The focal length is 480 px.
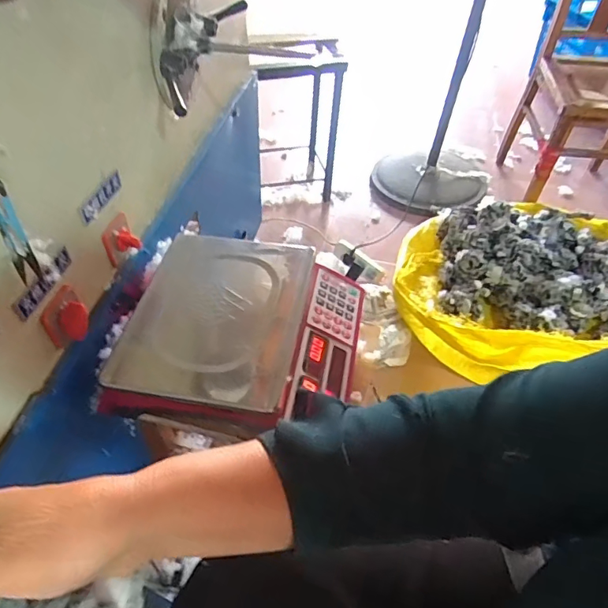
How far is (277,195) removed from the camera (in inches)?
68.43

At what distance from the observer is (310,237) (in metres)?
1.58

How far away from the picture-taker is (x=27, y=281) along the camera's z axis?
0.50m

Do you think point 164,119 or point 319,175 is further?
point 319,175

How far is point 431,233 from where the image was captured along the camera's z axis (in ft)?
5.09

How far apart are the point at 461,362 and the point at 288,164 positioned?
42.86 inches

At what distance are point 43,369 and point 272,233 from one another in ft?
3.60

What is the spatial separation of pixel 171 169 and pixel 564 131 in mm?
1210

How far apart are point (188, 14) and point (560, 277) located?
1134 mm

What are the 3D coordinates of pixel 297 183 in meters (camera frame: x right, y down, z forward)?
(-0.024, -0.429, 1.734)

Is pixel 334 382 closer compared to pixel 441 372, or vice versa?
pixel 334 382

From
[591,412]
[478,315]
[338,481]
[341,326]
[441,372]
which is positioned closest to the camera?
[591,412]

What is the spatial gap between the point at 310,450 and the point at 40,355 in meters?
0.40

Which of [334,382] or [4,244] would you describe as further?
[334,382]

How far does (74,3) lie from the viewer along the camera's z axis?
20.40 inches

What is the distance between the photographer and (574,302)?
1322 millimetres

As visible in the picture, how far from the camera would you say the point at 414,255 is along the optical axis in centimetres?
138.1

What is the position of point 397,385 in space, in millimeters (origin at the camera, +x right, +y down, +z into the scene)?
(244, 215, 1270)

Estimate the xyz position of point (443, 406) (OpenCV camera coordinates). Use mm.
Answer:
(92, 68, 319)

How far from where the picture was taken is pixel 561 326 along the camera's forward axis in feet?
4.47

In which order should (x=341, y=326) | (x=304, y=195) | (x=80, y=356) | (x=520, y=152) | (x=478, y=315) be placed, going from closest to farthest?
(x=80, y=356) → (x=341, y=326) → (x=478, y=315) → (x=304, y=195) → (x=520, y=152)

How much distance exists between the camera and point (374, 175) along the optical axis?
1.83 meters

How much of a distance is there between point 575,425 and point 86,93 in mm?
586
